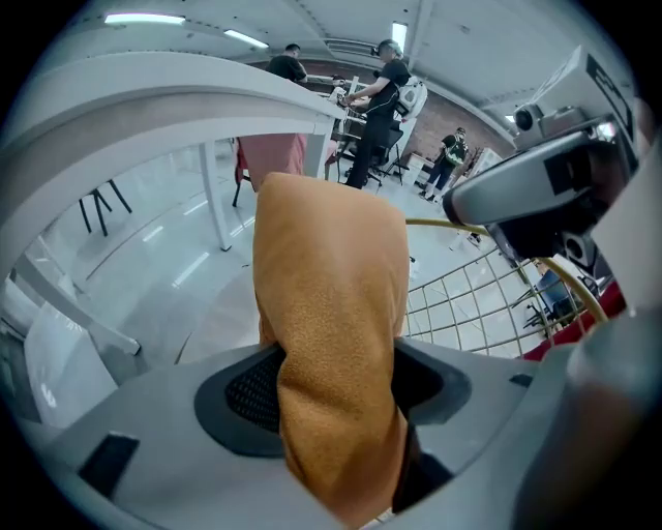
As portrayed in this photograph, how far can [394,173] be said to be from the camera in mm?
3346

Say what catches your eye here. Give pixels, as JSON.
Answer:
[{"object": "cushion", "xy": [331, 281]}]

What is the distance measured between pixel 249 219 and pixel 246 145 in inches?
20.15

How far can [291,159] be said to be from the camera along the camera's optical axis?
0.704 m

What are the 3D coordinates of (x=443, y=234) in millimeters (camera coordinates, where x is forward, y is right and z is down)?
(1782, 1470, -374)

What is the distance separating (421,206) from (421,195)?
795 millimetres

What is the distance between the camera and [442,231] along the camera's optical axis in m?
1.834

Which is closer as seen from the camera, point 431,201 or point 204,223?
point 204,223

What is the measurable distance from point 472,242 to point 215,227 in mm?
3062

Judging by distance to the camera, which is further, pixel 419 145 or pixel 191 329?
pixel 419 145

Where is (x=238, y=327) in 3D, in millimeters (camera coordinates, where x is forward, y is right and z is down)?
(208, -143, 99)

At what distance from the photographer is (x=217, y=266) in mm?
726

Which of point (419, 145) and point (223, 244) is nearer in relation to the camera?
point (223, 244)

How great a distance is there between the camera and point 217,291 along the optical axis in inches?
25.36

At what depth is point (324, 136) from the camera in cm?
32.4

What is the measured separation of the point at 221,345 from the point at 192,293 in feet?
2.126

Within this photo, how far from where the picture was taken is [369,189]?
2.090 m

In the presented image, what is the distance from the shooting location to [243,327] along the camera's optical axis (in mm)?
211
